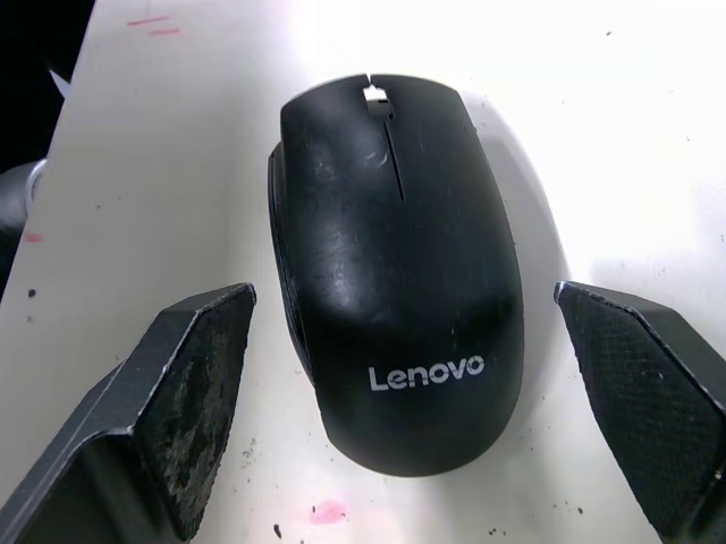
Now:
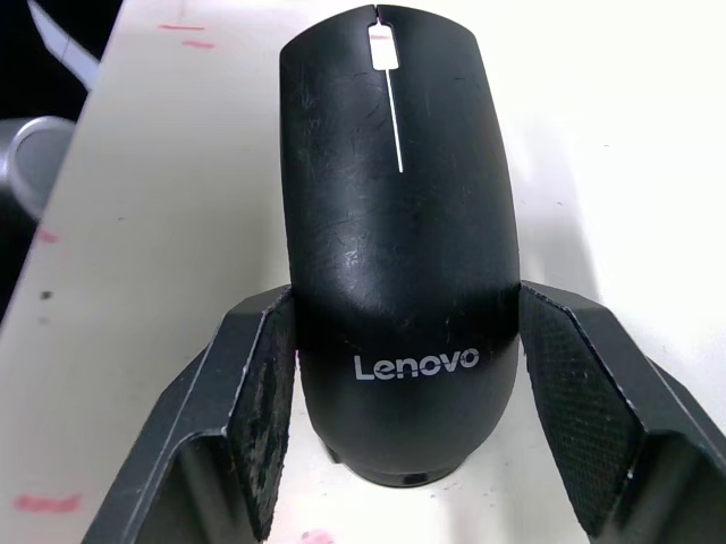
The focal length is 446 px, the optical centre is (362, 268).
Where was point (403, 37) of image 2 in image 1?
moved
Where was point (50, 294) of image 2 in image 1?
[35, 291]
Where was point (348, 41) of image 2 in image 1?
moved
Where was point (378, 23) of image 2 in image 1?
moved
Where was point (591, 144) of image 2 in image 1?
[596, 33]
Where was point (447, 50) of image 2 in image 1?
moved
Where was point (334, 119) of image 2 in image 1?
moved
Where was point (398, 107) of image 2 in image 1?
moved
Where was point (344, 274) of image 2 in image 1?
moved
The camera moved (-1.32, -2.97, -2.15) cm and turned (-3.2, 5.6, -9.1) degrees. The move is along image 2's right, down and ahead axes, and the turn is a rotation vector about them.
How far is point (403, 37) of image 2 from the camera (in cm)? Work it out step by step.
In image 1: it moved, so can't triangulate
Estimated depth ~ 10.1 cm
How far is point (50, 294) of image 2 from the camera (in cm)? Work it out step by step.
In image 1: (35, 291)
Lens distortion: small
With the camera's turn undone = (35, 291) rotated by (3.2, -5.6, 9.1) degrees = (-35, 207)
Shift in y = 207 - 294 = -87 px
Pixels from centre = 207 - 268 = -61 px
Depth = (focal length * move down - pixels from centre * move ahead) / shift = (446 * (-2.97) - (-61) * (-2.15)) / (-87) = (-1324.62 - 131.15) / (-87) = -1455.77 / (-87) = 16.7 cm
